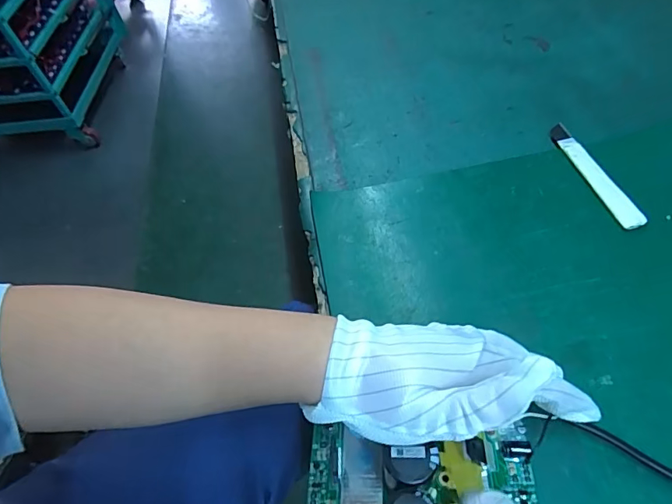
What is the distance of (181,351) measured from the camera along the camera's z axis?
260mm

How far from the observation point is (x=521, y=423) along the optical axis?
289mm

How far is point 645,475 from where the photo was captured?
27.2 cm

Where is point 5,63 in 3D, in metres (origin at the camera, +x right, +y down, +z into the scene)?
(-1.009, -0.579, 1.441)

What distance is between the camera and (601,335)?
33.2cm

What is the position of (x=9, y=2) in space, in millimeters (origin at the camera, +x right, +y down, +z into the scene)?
(-979, -752, 1411)

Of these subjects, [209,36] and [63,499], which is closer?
[63,499]

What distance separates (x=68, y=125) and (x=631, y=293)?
5.717 feet

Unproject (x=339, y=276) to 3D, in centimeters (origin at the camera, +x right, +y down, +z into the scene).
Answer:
(0.3, 2.0, 38.6)

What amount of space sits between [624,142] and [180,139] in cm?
157.4

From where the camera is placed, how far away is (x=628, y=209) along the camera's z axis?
38.9 centimetres

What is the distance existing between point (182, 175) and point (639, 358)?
152.5 cm

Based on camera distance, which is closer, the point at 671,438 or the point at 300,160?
the point at 671,438

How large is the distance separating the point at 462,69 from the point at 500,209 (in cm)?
23.4

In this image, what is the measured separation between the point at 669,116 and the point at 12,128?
190.2cm

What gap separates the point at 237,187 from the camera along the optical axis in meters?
1.53

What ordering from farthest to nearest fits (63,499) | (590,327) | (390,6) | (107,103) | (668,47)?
1. (107,103)
2. (390,6)
3. (668,47)
4. (63,499)
5. (590,327)

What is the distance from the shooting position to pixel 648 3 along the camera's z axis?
604mm

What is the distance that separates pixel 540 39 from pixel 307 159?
0.36 m

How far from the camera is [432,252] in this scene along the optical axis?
15.45 inches

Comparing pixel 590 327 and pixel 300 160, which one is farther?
pixel 300 160

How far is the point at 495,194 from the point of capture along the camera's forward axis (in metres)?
0.42

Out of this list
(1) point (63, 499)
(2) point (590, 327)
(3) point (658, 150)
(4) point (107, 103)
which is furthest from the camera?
(4) point (107, 103)
